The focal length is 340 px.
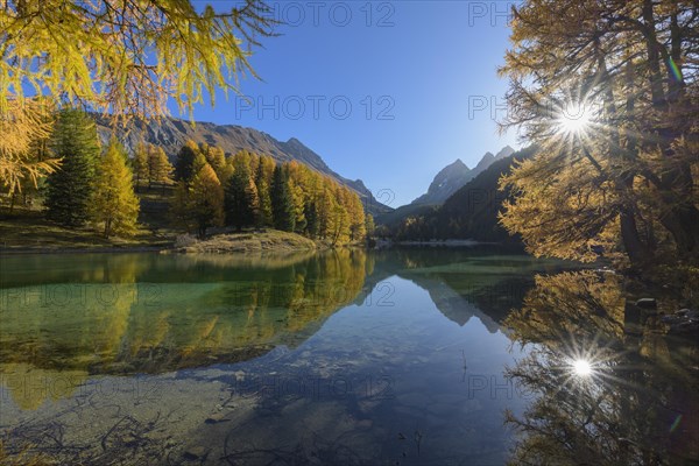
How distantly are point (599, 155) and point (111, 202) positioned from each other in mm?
51505

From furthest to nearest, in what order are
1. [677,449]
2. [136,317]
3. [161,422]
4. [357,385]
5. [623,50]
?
[623,50] → [136,317] → [357,385] → [161,422] → [677,449]

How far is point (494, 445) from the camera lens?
14.8 ft

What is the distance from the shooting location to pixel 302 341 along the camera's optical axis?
30.8ft

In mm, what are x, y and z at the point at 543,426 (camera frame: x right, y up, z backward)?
(2717, -2717, -4766)

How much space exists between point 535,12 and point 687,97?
6.78 m

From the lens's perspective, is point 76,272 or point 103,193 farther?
point 103,193

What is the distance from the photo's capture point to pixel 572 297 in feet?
43.1

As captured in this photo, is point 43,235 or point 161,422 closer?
point 161,422

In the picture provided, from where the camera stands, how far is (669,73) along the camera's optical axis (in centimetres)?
1174

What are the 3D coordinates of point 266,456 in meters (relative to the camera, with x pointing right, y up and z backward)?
(-1.06, -2.83, -4.32)

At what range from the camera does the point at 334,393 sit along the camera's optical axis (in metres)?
6.24

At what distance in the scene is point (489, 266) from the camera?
102ft

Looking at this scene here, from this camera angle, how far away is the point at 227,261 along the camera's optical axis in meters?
34.3

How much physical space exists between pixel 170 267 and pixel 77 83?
2605 centimetres

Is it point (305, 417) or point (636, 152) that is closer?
point (305, 417)

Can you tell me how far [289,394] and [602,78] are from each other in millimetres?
15263

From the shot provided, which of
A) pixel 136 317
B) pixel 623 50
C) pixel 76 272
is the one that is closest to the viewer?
pixel 136 317

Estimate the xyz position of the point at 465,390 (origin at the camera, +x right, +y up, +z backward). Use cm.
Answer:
(213, -290, -625)

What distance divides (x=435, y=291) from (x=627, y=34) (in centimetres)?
1326

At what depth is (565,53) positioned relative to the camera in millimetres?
13789

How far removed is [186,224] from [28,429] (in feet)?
187

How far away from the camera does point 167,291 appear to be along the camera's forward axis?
17.0 meters
